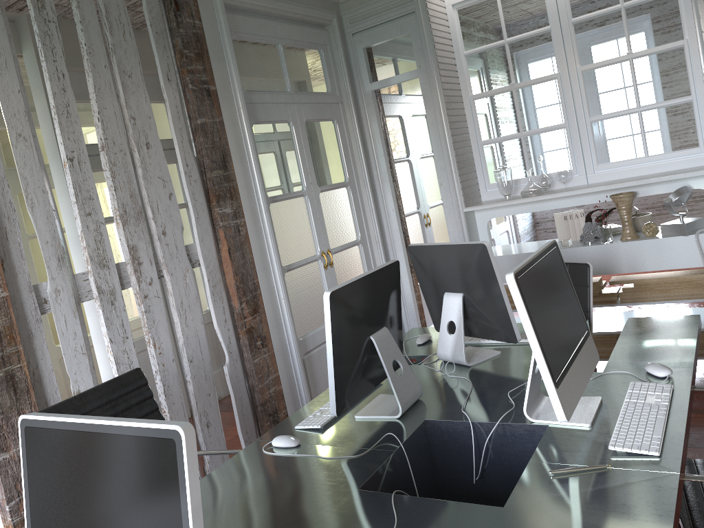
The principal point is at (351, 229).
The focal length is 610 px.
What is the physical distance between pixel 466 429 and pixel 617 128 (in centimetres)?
268

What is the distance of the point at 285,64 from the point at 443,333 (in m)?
2.09

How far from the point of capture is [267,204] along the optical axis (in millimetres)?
3354

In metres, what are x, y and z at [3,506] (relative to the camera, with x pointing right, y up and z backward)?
(-1.19, -0.94, -2.08)

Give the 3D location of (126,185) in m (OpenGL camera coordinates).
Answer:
(-0.99, 0.20, -2.68)

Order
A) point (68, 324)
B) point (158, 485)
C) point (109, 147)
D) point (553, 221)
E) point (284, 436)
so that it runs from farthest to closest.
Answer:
point (553, 221) → point (109, 147) → point (68, 324) → point (284, 436) → point (158, 485)

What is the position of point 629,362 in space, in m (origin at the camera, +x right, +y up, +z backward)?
(0.96, -0.46, -2.10)

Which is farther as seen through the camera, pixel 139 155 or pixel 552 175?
pixel 552 175

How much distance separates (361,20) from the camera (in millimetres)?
4244

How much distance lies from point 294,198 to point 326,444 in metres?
1.99

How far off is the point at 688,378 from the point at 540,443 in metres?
0.58

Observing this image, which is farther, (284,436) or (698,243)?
(698,243)

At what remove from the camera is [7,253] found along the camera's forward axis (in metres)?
2.21

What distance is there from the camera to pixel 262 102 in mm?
3527

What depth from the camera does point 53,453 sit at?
1142 mm

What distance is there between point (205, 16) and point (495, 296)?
208 cm

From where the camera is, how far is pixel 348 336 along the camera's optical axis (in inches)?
77.2

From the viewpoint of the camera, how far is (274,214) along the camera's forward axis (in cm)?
353

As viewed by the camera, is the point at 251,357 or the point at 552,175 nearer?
the point at 251,357

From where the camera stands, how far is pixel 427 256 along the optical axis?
2.54 metres

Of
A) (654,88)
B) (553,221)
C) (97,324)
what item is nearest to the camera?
(654,88)

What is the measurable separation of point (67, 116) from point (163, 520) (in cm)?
197

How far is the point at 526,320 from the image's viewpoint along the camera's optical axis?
62.7 inches
